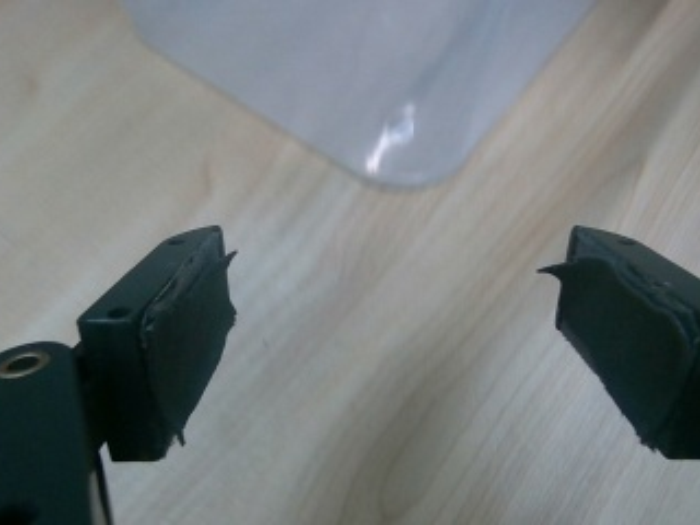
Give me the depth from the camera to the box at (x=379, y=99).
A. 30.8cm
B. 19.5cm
B.
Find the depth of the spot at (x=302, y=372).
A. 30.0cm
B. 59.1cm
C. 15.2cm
C.
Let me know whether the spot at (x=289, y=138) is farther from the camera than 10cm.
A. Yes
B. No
A.
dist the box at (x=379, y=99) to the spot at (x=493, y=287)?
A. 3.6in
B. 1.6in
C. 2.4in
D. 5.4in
A.
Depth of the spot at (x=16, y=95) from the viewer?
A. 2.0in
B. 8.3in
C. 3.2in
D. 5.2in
B.
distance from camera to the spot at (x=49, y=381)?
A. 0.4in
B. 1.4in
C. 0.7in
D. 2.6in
D.
